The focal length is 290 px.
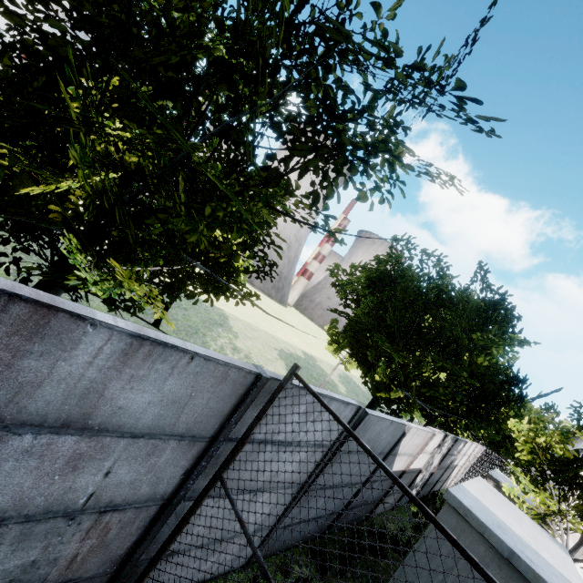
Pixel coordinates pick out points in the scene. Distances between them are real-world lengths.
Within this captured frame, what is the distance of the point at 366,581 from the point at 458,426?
49.5 feet

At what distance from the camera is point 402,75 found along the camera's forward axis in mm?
2043

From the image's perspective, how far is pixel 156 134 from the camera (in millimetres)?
4574

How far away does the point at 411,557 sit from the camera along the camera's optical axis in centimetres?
526

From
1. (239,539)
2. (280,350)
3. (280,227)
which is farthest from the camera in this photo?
(280,227)

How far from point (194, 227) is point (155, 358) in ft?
6.28

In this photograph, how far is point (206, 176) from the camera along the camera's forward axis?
4.58m

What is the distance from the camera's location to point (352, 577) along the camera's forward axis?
278 inches

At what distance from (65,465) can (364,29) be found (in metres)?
6.35

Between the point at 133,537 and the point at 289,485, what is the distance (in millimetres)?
2613

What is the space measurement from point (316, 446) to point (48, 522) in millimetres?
3687

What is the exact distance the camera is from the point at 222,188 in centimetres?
256

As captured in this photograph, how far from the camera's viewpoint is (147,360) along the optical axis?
2.45 meters

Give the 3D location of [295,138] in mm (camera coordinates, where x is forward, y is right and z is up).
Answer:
(2703, 38, 1415)

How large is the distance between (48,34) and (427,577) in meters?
10.7

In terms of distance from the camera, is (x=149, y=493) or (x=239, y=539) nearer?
(x=149, y=493)

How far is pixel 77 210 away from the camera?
4504 millimetres

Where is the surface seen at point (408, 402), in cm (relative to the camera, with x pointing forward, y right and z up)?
(1201, 482, -456)

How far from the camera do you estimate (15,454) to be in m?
2.14

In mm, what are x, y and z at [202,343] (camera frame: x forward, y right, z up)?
(14641, -4461, -2631)

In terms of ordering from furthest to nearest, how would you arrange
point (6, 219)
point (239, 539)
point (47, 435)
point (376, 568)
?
1. point (376, 568)
2. point (239, 539)
3. point (6, 219)
4. point (47, 435)

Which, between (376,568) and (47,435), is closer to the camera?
(47,435)

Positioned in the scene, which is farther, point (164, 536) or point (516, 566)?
point (516, 566)
